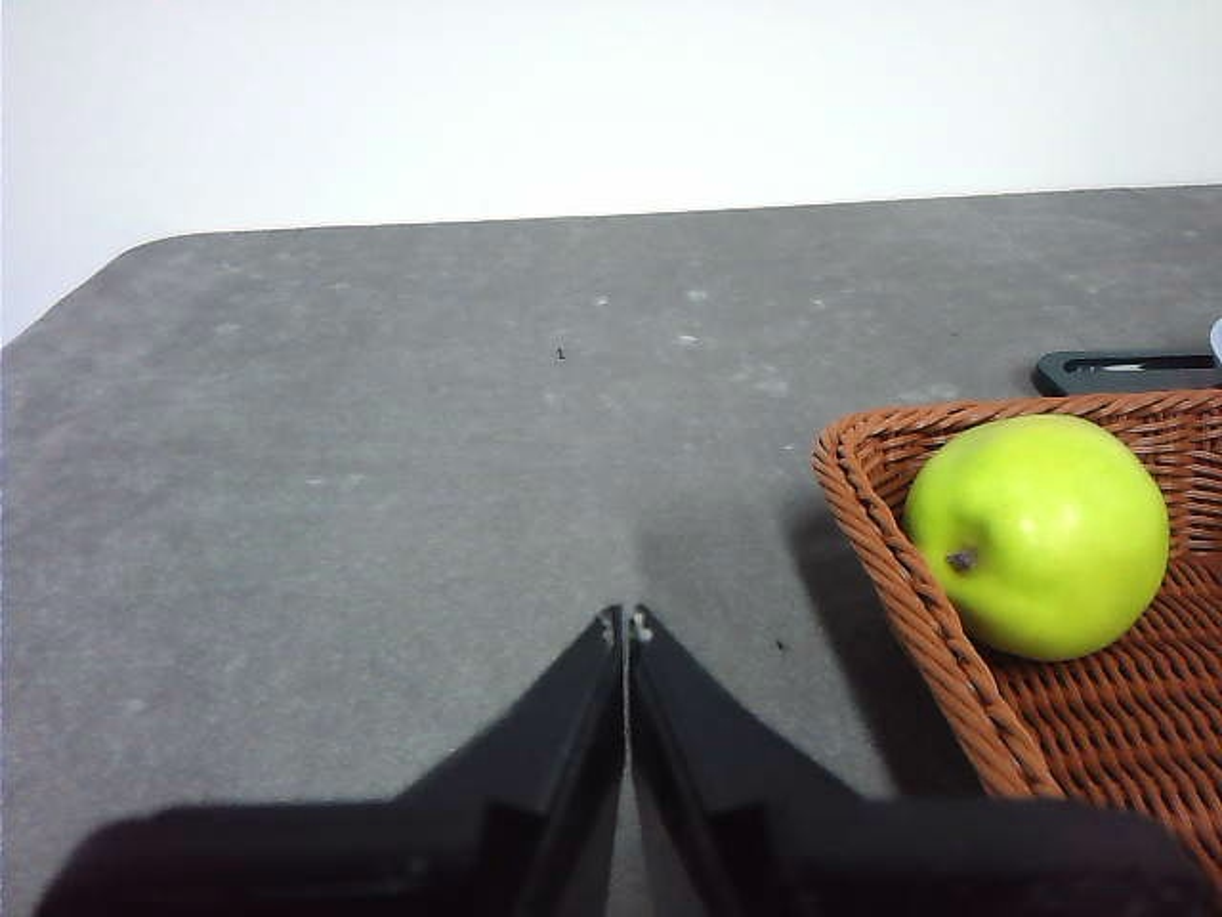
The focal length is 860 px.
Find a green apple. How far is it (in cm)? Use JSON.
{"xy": [1033, 514], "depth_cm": 24.1}
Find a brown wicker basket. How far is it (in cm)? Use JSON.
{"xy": [1114, 726], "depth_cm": 25.5}
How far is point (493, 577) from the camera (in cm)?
33.8
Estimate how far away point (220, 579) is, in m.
0.342
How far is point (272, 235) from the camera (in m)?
0.737
